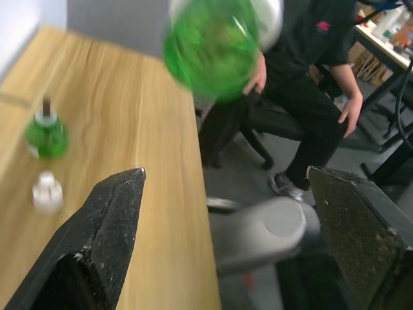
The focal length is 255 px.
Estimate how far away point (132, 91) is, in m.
0.438
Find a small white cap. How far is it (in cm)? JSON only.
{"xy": [46, 192], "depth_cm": 26.2}
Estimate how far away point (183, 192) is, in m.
0.339
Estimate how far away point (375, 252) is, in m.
0.065
